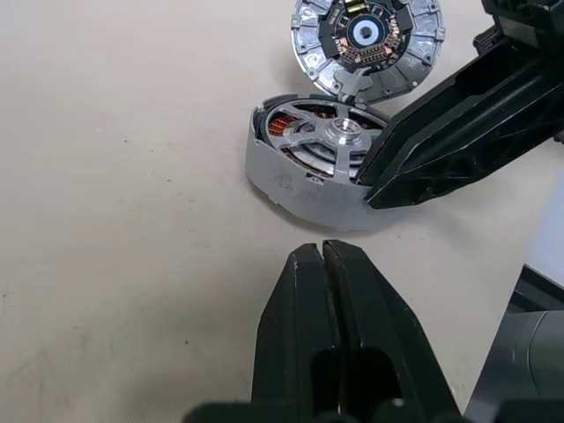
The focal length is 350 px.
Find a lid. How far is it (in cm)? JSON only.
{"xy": [367, 52], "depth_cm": 18.1}
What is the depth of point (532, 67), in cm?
11.7
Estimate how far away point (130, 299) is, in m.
0.120
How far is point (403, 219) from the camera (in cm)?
16.6
